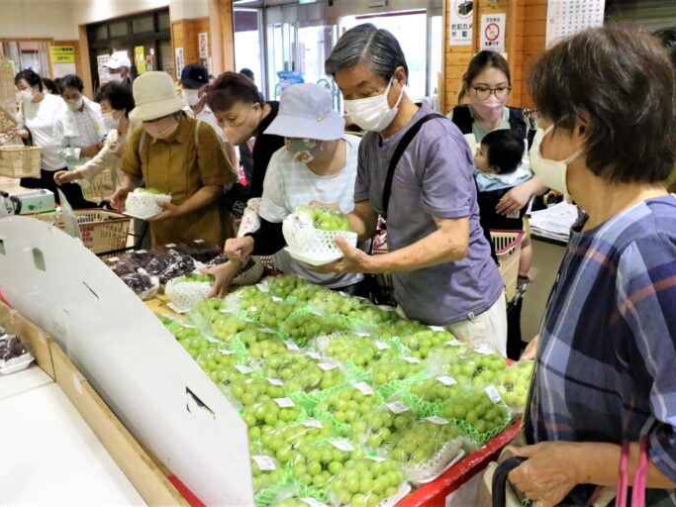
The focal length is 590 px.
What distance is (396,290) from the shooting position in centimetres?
198

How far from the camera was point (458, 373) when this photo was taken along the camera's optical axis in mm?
1534

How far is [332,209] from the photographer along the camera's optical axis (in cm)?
191

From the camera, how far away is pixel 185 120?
291cm

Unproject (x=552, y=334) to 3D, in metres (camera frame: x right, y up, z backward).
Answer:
(0.35, -0.13, -0.96)

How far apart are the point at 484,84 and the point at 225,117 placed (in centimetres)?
137

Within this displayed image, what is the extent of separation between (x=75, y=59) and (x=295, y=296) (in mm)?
13767

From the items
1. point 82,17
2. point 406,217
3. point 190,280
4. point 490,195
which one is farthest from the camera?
point 82,17

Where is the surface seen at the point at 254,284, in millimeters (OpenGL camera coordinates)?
(-334, -125, -2356)

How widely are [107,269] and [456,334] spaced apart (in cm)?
111

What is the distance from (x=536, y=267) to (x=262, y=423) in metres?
2.57

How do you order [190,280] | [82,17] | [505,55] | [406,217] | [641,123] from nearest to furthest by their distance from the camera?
[641,123], [406,217], [190,280], [505,55], [82,17]

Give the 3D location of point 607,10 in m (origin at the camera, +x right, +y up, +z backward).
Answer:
(2.12, 1.92, -4.66)

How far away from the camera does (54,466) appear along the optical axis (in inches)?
51.4

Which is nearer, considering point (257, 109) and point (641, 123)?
point (641, 123)

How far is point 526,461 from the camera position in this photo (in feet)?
3.21

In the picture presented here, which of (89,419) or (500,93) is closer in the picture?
(89,419)

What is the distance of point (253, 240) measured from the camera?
89.1 inches

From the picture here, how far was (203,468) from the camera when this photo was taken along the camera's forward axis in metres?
1.02

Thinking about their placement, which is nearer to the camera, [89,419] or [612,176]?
[612,176]

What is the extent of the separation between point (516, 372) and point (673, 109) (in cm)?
81

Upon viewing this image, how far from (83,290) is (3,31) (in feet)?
44.2

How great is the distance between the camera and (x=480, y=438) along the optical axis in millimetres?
1333
